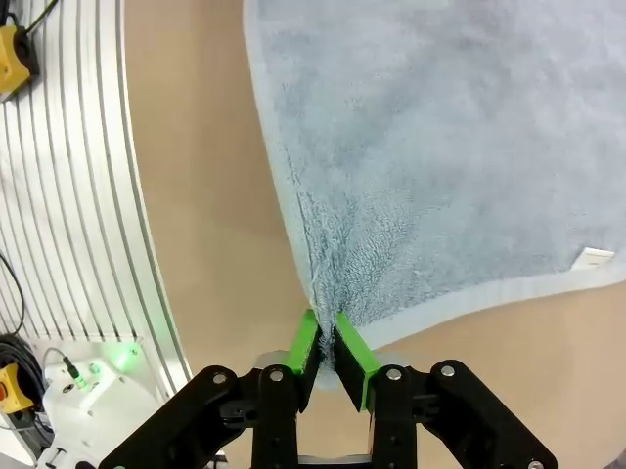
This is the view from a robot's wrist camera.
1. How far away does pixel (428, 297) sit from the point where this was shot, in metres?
0.234 metres.
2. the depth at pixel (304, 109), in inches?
7.8 inches.
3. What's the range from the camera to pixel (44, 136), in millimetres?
342 millimetres.
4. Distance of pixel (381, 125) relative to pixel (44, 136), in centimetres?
41.0 centimetres.
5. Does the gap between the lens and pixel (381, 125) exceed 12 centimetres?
Yep.
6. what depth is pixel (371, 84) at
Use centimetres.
19.5 centimetres.
